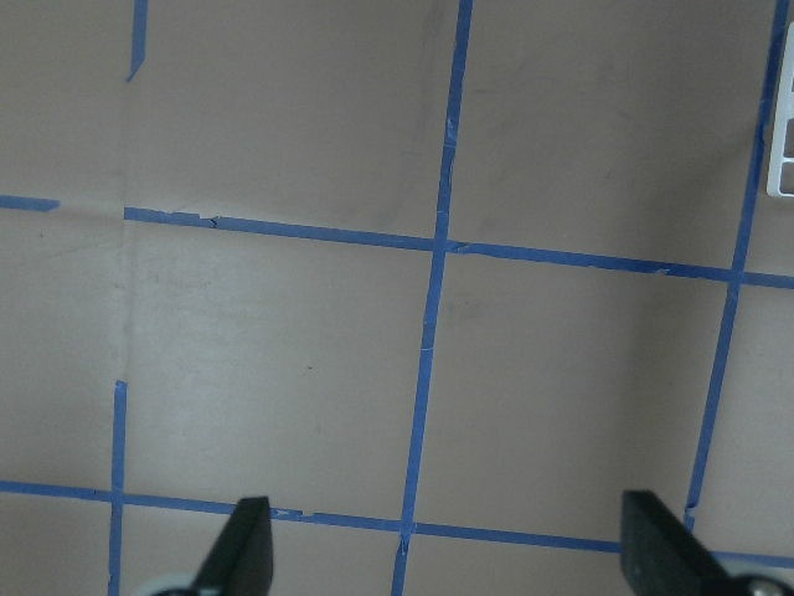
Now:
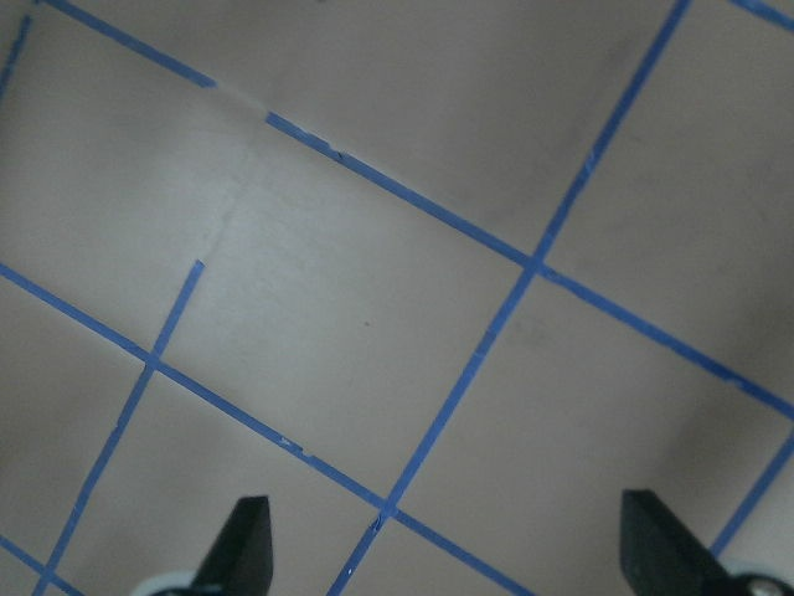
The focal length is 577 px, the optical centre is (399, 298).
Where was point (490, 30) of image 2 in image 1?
[303, 44]
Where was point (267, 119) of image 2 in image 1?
[125, 216]
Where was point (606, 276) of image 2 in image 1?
[508, 227]
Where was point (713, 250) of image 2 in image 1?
[592, 163]
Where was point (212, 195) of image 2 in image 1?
[103, 311]
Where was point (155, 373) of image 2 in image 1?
[125, 507]
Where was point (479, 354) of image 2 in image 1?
[427, 348]
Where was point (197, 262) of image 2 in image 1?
[118, 383]
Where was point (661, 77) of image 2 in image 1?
[479, 26]
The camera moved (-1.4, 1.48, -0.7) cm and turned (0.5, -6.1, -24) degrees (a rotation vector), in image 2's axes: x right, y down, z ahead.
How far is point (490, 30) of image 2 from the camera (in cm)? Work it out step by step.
Same point in image 1: (303, 44)
Lens distortion: small
With the camera's turn undone = (303, 44) rotated by (-0.5, 6.1, 24) degrees = (473, 46)
Shift in x = 473 − 490 = -17 px
Pixels from centre = 473 − 399 = 74 px
Depth = (focal length × move right − pixels from centre × move ahead) / shift = (577 × (-1.4) − 74 × (-0.7)) / (-17) = (-807.8 − (-51.8)) / (-17) = -756 / (-17) = 44.5 cm
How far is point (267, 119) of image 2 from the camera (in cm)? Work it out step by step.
Same point in image 1: (125, 216)
Lens distortion: small
With the camera's turn undone = (125, 216) rotated by (-0.5, 6.1, 24) degrees = (248, 136)
Shift in x = 248 − 267 = -19 px
Pixels from centre = 248 − 399 = -151 px
Depth = (focal length × move right − pixels from centre × move ahead) / shift = (577 × (-1.4) − (-151) × (-0.7)) / (-19) = (-807.8 − 105.7) / (-19) = -913.5 / (-19) = 48.1 cm
